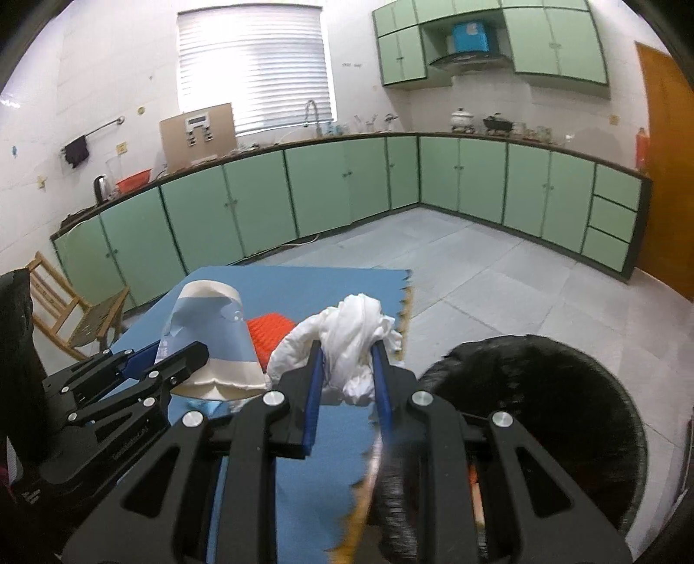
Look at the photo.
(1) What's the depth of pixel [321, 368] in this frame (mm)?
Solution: The distance between the lens and pixel [321, 368] is 103 mm.
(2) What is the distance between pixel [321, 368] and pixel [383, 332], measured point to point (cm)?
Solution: distance from pixel [321, 368] to pixel [383, 332] is roughly 3.2 cm
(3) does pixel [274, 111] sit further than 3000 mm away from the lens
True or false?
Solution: False
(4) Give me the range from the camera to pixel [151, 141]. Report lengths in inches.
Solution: Looking through the camera, pixel [151, 141] is about 53.7 in away.
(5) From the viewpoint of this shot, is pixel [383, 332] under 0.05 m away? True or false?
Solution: False
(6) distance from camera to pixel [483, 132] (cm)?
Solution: Along the camera's viewing axis, pixel [483, 132] is 197.7 cm out.
